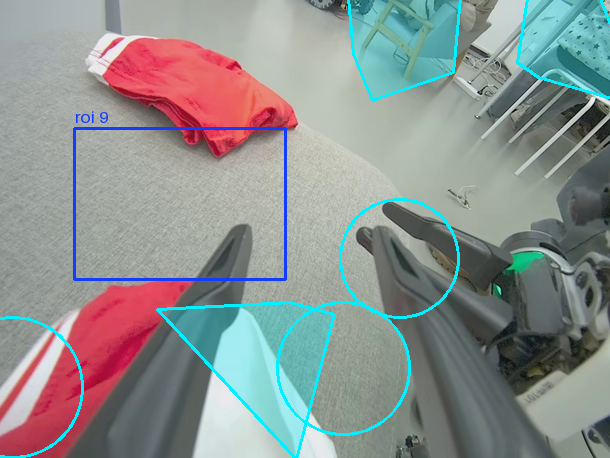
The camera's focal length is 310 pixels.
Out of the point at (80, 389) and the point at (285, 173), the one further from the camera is the point at (285, 173).
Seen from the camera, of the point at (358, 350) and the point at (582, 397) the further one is the point at (358, 350).
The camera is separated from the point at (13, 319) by 15 centimetres.
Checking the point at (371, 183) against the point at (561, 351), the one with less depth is the point at (561, 351).
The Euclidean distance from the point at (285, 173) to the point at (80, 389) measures 24 centimetres.
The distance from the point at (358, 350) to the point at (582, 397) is 14 centimetres.
